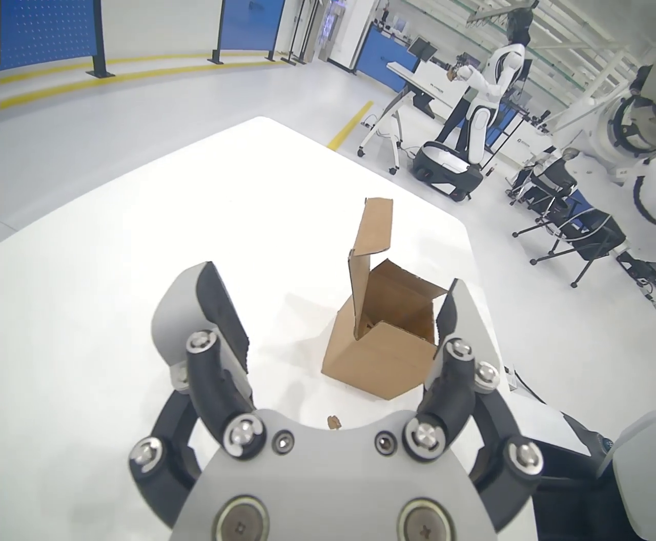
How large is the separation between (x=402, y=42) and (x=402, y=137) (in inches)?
123.98

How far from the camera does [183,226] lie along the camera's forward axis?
292 mm

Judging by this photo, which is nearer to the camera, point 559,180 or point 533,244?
point 533,244

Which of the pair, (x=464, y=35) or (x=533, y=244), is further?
(x=464, y=35)

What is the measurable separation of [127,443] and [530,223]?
4088 mm

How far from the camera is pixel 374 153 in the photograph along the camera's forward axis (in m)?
2.55

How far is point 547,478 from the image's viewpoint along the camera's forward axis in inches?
22.79

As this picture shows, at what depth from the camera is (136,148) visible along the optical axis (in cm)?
126.1

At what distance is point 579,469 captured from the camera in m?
0.58

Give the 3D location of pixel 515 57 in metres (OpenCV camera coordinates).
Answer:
(1.399, -1.660, 1.731)

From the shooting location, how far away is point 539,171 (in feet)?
10.98

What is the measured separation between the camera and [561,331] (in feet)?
5.75

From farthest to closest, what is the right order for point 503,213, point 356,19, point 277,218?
1. point 356,19
2. point 503,213
3. point 277,218

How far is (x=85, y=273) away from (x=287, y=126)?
2.43 metres

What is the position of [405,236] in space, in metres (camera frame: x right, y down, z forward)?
(0.137, -0.065, 0.481)

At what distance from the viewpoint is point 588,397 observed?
141.2 cm

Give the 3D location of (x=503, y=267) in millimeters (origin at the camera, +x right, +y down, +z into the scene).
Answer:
(1430, -21, 2052)

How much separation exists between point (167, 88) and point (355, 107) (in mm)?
2512

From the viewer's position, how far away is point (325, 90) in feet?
11.63

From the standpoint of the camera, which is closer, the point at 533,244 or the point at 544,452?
the point at 544,452

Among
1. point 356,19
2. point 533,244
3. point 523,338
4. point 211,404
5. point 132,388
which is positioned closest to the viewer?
point 211,404

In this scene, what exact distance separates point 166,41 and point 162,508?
3.19 metres

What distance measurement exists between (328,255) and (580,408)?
6.373 ft
